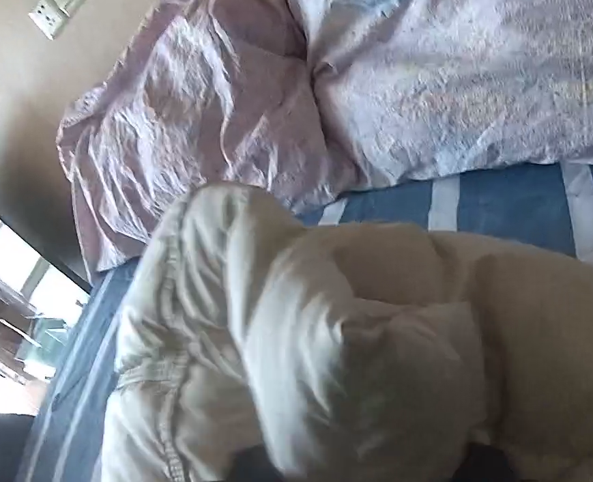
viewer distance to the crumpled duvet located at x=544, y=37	24.6 cm
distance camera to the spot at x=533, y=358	11.4 cm
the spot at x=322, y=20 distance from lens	37.2 cm
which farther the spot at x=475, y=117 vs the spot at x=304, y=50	The spot at x=304, y=50
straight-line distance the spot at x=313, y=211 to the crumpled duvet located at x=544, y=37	31.2 cm
